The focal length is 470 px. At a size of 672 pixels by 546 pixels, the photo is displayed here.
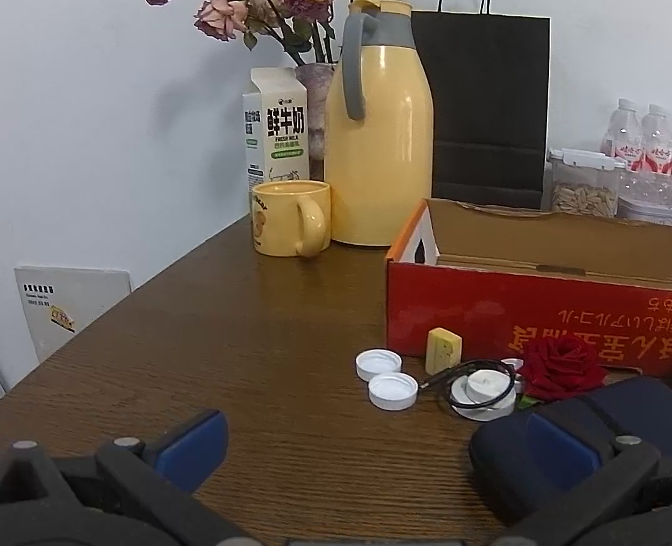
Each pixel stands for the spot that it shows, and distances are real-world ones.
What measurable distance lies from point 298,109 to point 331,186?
14.6cm

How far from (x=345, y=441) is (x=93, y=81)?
0.952 m

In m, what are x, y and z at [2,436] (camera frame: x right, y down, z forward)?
(-0.225, 0.103, 0.240)

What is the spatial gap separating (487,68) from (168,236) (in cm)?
68.6

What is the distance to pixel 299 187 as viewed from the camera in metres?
0.603

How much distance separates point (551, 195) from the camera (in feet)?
2.146

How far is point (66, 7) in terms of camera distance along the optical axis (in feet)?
2.648

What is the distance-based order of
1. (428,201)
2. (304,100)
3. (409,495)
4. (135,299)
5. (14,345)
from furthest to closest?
(14,345), (304,100), (428,201), (135,299), (409,495)

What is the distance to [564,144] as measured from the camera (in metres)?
0.712

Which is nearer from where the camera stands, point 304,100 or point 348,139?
point 348,139

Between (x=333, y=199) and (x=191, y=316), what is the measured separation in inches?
9.92

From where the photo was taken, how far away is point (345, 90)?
49.7 cm

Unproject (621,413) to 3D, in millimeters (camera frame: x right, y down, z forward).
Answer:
(149, 73, 206)

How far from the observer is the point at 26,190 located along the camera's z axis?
0.983m

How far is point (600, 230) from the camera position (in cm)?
46.2

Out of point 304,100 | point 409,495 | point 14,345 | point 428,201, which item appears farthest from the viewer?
point 14,345

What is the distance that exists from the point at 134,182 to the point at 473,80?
68.8 cm

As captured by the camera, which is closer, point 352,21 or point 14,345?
point 352,21

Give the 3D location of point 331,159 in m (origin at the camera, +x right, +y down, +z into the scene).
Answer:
(-0.007, -0.141, 0.572)

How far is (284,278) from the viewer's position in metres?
0.483

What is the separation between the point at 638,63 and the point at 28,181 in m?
1.331

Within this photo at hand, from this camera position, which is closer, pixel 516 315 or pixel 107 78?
pixel 516 315

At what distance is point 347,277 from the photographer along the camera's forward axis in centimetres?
48.4
